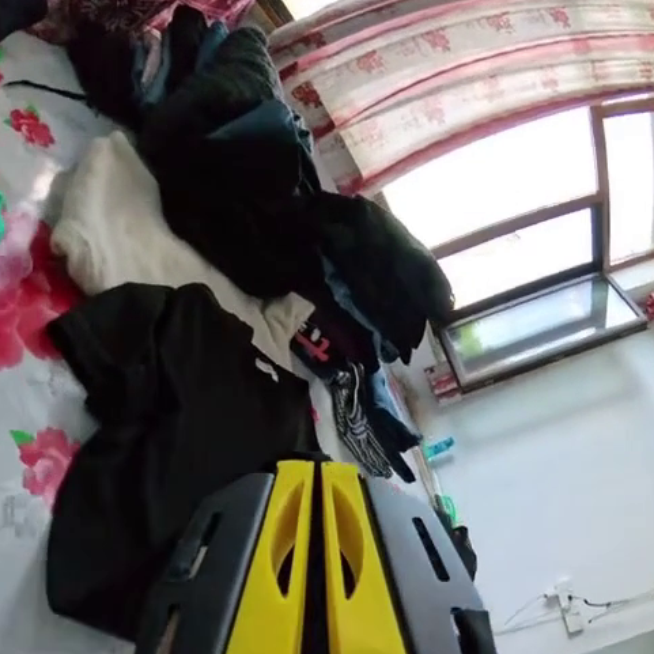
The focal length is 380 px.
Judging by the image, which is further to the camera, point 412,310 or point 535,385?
point 535,385

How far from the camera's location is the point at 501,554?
1.907 meters

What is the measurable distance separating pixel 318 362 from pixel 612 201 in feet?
8.381

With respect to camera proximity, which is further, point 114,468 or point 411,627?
point 114,468

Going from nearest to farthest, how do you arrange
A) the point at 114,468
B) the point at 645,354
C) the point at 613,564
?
the point at 114,468 → the point at 613,564 → the point at 645,354

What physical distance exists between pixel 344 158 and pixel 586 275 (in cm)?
205.3

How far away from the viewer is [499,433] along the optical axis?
246.3 centimetres

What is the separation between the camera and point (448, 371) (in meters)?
2.734

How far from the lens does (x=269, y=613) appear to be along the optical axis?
5.8 centimetres

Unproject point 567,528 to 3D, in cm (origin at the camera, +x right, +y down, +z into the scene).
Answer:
(150.5, 110.1, 183.1)

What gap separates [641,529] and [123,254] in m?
2.707

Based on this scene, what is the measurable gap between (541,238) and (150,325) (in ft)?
9.033

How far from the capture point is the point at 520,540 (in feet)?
6.279

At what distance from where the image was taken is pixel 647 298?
242.3cm

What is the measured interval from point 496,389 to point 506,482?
2.359ft

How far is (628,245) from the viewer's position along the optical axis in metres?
2.493

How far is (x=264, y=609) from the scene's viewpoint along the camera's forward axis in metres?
0.059

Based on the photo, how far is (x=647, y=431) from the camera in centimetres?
198.3

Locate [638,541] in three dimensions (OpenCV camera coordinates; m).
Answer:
(1.893, 1.079, 1.565)

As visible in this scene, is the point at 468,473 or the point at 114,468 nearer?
the point at 114,468

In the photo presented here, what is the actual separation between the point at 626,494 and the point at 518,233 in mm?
1825

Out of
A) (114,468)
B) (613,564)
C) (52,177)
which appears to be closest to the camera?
(114,468)

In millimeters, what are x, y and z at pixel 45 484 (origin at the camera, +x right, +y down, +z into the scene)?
(-239, 112, 249)
